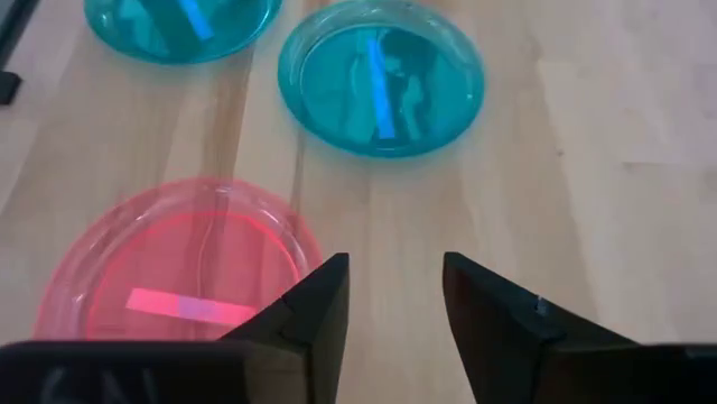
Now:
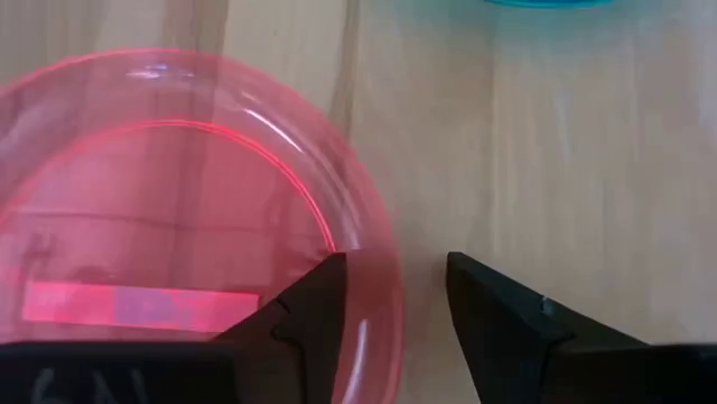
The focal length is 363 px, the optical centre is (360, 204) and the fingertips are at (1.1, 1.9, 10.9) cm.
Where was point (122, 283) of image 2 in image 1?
[179, 293]
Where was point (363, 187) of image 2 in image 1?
[308, 240]
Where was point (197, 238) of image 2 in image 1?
[219, 270]
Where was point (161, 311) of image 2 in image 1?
[200, 311]
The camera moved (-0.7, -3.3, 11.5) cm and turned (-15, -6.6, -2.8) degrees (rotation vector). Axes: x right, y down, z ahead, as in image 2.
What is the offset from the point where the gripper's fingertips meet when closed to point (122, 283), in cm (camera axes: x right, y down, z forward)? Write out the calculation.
In image 1: (179, 293)
Lens distortion: small
Corrected for the turn = (179, 293) rotated by (15, 6.6, 2.8) degrees = (231, 187)
Shift in x = 231 - 122 = 109 px
Pixels from centre = 231 - 360 = -129 px
Depth = (focal length · move right - pixels from centre · move ahead) / shift = (363 · (-0.7) - (-129) · 11.5) / 109 = (-254.1 - (-1483.5)) / 109 = 1229.4 / 109 = 11.3 cm
Right of the camera = (x - centre x) · depth / focal length = (122 - 360) · 11.3 / 363 = -7.4 cm
Down from the camera = (y - centre y) · depth / focal length = (283 - 204) · 11.3 / 363 = 2.5 cm
Offset = (right, down, depth) - fingertips = (-7.4, 2.5, 11.3) - (1.1, 1.9, 10.9) = (-8.5, 0.6, 0.4) cm
Would closing now pinch that exact spot? no
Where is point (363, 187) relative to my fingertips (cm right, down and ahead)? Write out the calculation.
In image 1: (308, 240)
Lens distortion: small
Corrected for the turn = (308, 240) rotated by (15, 6.6, 2.8) degrees = (351, 143)
Shift in y = 143 - 187 = -44 px
Pixels from centre = 143 - 204 = -61 px
Depth = (focal length · move down - pixels from centre · move ahead) / shift = (363 · (-3.3) - (-61) · 11.5) / (-44) = (-1197.9 - (-701.5)) / (-44) = -496.4 / (-44) = 11.3 cm
Right of the camera = (x - centre x) · depth / focal length = (363 - 360) · 11.3 / 363 = 0.1 cm
Down from the camera = (y - centre y) · depth / focal length = (187 - 204) · 11.3 / 363 = -0.5 cm
Offset = (right, down, depth) - fingertips = (0.1, -0.5, 11.3) - (1.1, 1.9, 10.9) = (-1.0, -2.4, 0.4) cm
Would closing now pinch that exact spot? no
